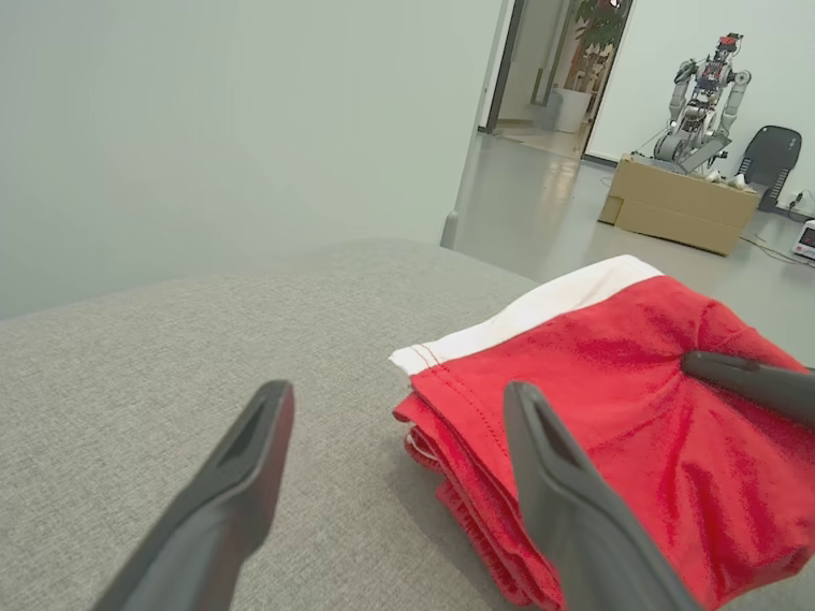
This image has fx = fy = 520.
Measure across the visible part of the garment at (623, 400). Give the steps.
Real span ≈ 15.3 cm
Endpoints: (567, 275), (717, 606)
Apparent span = √((717 - 567)² + (606 - 275)²) = 363 px
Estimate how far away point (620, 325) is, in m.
0.243
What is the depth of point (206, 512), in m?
0.072
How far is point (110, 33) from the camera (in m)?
0.540
